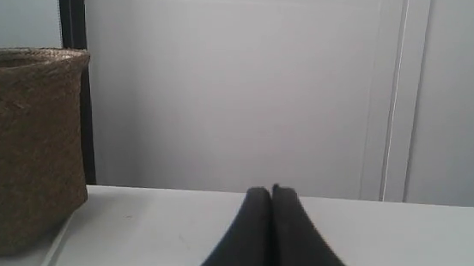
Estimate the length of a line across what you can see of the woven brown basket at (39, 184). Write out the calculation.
Actual size ≈ 29.1 cm
Edge pixels: (40, 49), (40, 236)
Size in the image = 236 - 49 = 187 px
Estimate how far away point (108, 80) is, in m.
1.200
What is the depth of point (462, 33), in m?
1.065
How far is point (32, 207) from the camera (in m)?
0.552
